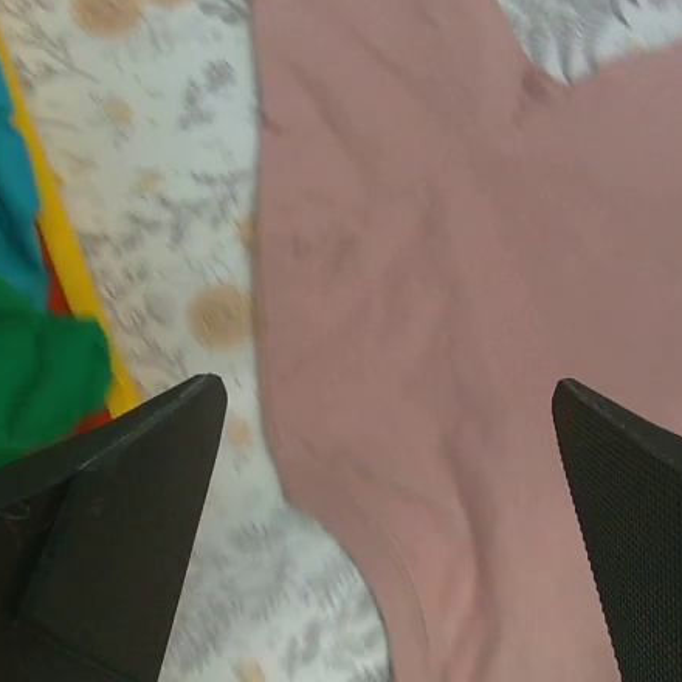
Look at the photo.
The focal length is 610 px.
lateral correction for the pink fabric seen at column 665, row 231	Right
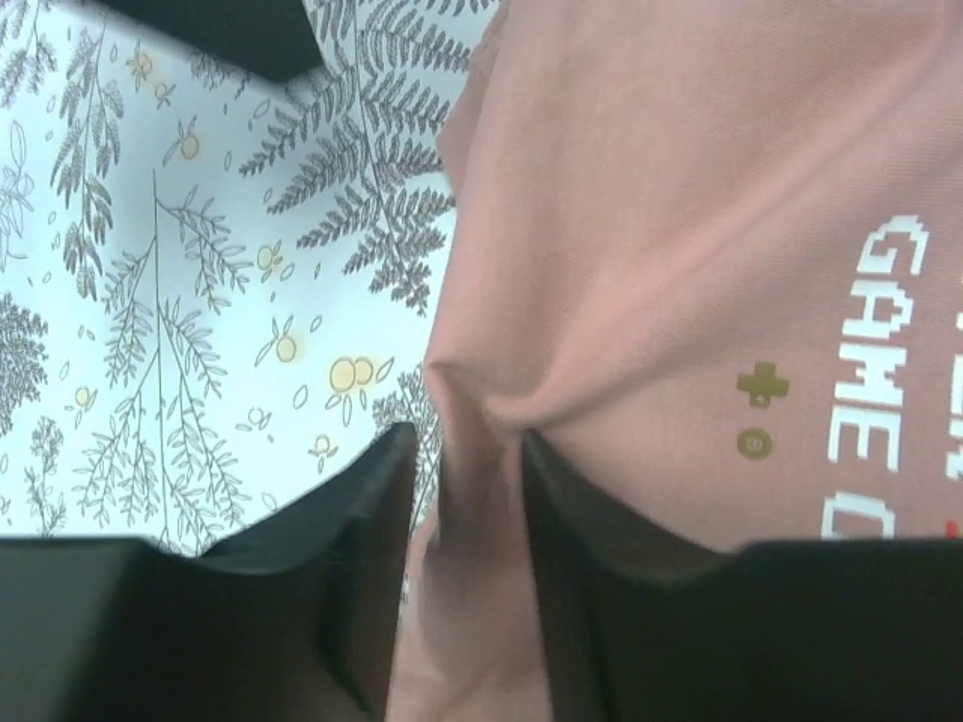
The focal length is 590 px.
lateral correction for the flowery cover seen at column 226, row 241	Left
